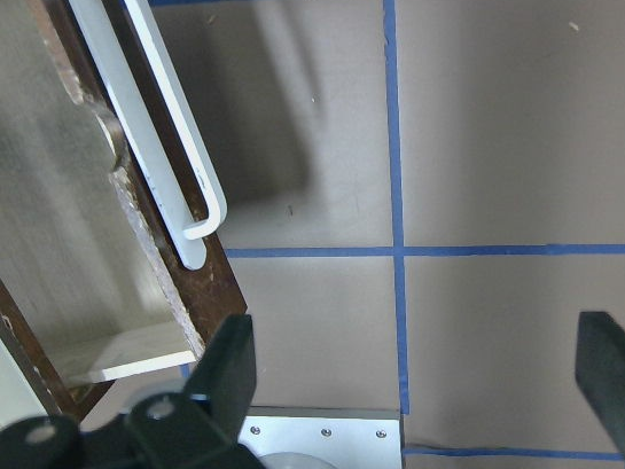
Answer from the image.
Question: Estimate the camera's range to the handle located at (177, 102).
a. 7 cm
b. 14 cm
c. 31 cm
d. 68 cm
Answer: c

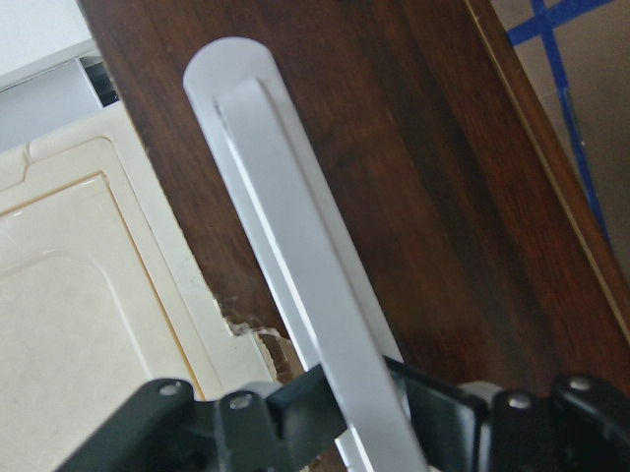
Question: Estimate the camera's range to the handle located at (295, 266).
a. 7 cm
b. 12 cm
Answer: b

